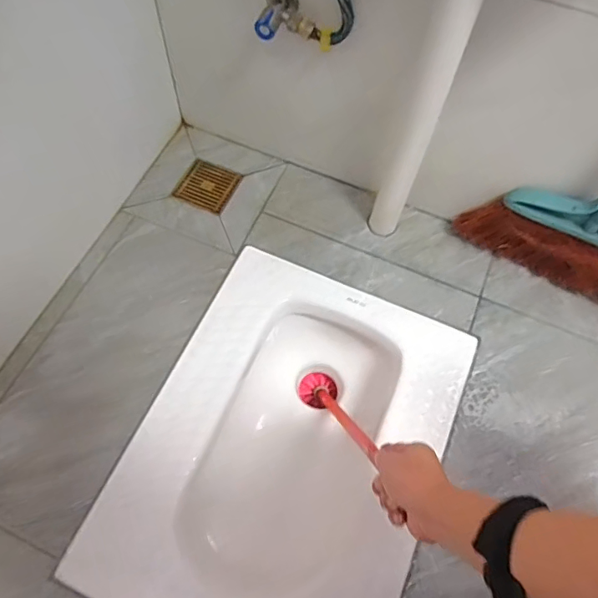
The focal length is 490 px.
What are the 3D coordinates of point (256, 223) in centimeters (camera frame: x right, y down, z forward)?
(-7.5, -13.5, 87.4)

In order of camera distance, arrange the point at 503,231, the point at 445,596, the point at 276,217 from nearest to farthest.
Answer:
the point at 445,596 < the point at 503,231 < the point at 276,217

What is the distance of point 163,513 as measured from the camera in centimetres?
66.2

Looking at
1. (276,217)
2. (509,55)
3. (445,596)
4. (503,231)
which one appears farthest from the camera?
(276,217)

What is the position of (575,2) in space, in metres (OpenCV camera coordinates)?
(0.303, -0.325, 0.536)

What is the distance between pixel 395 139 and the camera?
0.795 metres

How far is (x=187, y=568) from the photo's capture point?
63.8cm

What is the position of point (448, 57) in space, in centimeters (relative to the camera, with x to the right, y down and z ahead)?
(17.3, -27.8, 56.3)

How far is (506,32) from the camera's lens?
2.257ft

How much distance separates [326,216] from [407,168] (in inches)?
7.36

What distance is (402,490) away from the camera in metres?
0.487

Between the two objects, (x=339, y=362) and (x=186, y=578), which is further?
(x=339, y=362)

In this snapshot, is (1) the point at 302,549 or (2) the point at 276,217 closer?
(1) the point at 302,549

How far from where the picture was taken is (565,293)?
83.3 centimetres

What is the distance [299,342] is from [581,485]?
479 mm

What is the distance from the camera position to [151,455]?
0.690m

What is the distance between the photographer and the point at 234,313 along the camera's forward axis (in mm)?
789

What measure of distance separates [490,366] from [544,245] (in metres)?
0.207

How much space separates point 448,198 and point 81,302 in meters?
0.653

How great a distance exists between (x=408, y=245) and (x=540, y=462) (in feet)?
1.312

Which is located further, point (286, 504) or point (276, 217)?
point (276, 217)

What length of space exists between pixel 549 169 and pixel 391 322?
347 mm

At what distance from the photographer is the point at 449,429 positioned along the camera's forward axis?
0.723 meters
